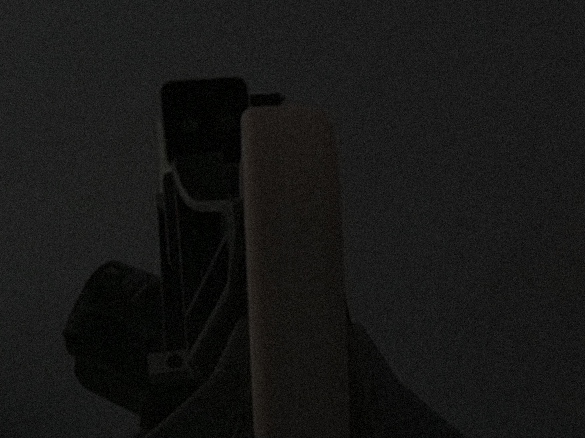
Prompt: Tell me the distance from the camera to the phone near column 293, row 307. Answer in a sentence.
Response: The depth is 3.3 inches.

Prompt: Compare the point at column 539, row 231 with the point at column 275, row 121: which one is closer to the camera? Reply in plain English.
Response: The point at column 275, row 121, by the look of it.

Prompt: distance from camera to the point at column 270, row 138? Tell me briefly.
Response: Close to 3.5 inches.

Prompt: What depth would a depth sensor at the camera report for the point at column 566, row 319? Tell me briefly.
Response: About 27.6 inches from the camera.

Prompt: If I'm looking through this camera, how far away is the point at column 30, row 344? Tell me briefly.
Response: Estimated at 31.2 inches.

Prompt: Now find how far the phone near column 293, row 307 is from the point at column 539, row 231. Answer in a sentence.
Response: It's about 25.9 inches.

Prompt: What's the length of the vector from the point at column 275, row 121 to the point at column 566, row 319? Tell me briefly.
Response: Close to 27.0 inches.

